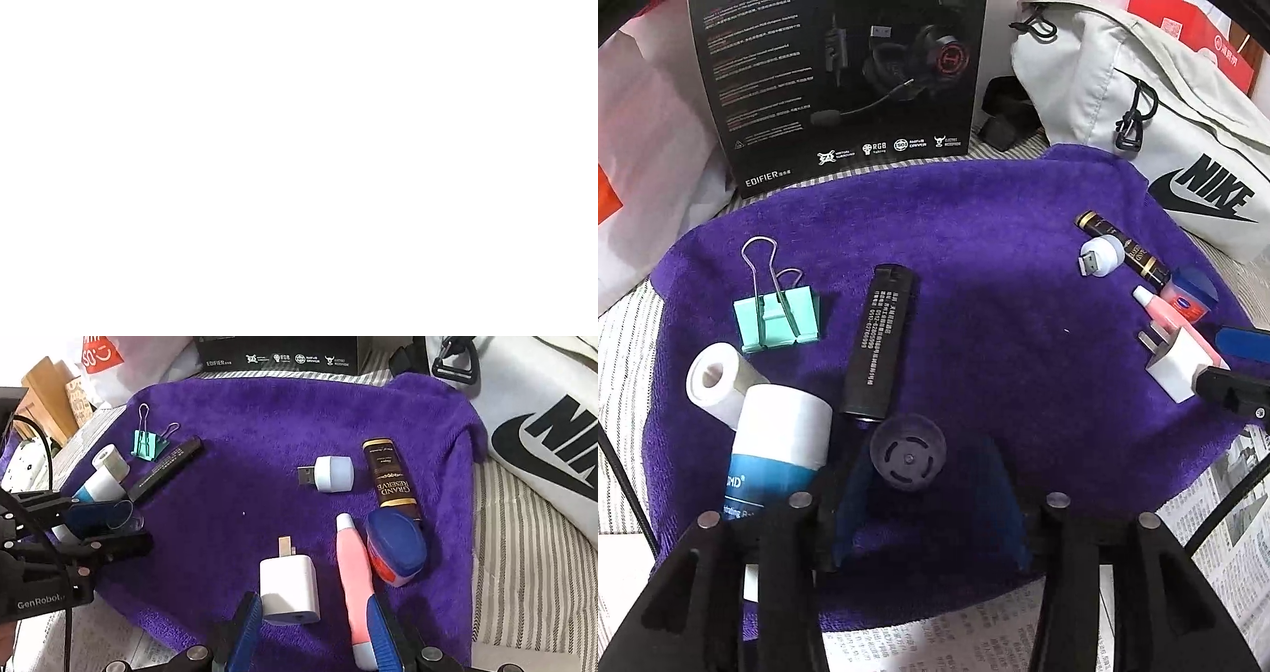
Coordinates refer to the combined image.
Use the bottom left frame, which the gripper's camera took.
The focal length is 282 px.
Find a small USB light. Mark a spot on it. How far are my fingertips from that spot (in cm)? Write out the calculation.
Where the fingertips would meet: at (317, 605), depth ≈ 12.9 cm
Small USB light: at (329, 475), depth ≈ 16.8 cm
Forward = object depth - fingertip depth = 16.8 - 12.9 = 3.9 cm
Right of the fingertips ≈ 0.8 cm
Down from the fingertips ≈ -6.8 cm
Distance = √(forward² + right² + down²) = √(3.9² + 0.8² + (-6.8)²) = 7.9 cm
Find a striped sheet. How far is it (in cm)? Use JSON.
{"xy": [537, 582], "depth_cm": 13.8}
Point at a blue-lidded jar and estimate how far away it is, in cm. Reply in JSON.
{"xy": [395, 548], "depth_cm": 12.4}
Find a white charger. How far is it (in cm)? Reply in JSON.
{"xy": [289, 585], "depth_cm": 12.7}
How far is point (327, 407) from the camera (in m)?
0.211
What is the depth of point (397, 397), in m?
0.188
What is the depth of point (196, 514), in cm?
18.7
